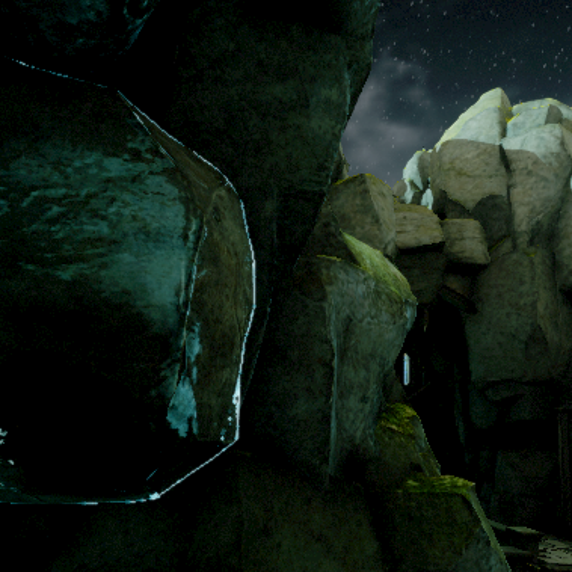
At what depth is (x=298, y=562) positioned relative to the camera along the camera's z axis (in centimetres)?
470

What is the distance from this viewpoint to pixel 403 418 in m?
8.86

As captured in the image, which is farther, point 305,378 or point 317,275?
point 317,275

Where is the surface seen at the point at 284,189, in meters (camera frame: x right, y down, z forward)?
(-0.02, -1.03, 5.39)

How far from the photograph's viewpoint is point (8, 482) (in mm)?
3128

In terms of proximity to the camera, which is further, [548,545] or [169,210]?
[548,545]

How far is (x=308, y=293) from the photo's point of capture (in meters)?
5.93

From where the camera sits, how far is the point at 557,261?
2352cm

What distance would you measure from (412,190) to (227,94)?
114 feet

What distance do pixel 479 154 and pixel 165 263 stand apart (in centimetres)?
2738

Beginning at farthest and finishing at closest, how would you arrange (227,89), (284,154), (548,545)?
(548,545), (284,154), (227,89)

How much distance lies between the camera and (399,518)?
6242 millimetres

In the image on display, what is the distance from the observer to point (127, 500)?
410 centimetres

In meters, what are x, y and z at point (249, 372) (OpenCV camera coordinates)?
(-0.38, 0.90, 4.95)

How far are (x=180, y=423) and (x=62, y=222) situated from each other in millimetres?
1578

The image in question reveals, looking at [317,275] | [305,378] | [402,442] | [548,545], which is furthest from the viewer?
[548,545]

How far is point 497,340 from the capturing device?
23462mm

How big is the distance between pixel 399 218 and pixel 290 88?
19.7m

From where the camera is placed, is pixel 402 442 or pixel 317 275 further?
pixel 402 442

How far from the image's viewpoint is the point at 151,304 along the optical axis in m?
3.19

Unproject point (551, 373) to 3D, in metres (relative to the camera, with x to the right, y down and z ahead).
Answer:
(12.30, 4.12, 22.37)

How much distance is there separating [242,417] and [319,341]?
4.22ft

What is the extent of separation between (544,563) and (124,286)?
1988 cm
